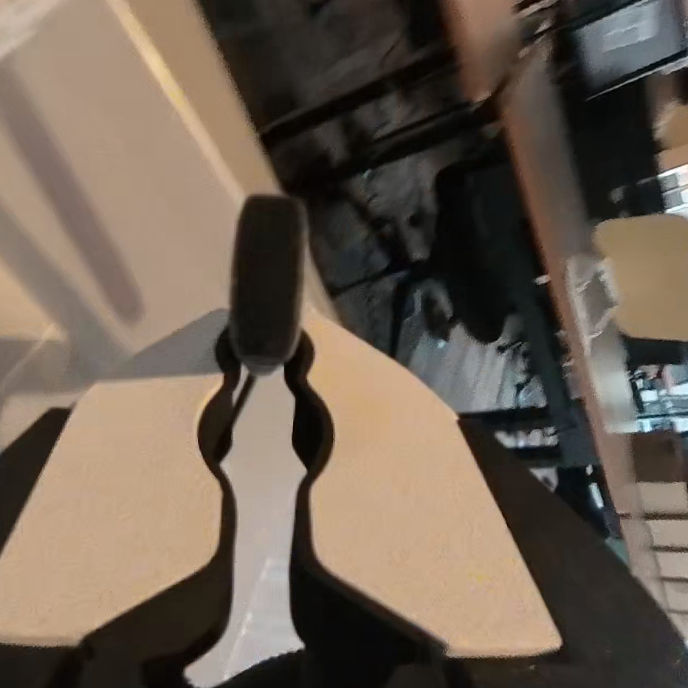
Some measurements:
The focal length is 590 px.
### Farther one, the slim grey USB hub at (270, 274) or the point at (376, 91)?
point at (376, 91)

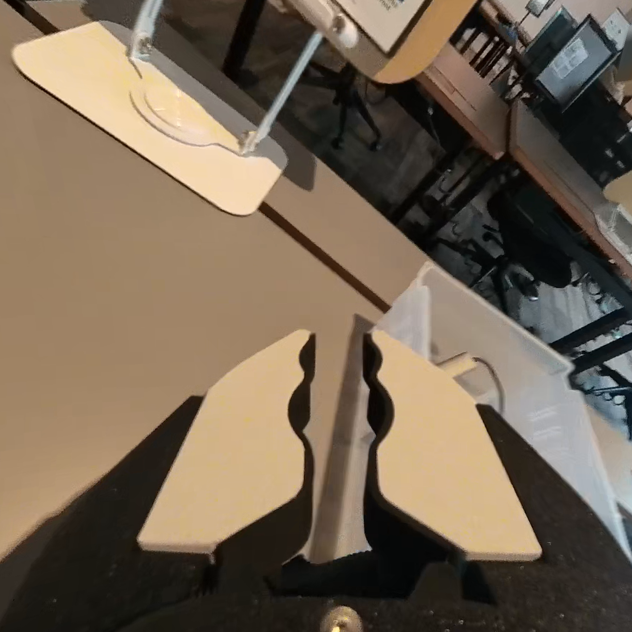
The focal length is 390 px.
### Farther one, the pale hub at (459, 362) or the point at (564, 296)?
point at (564, 296)

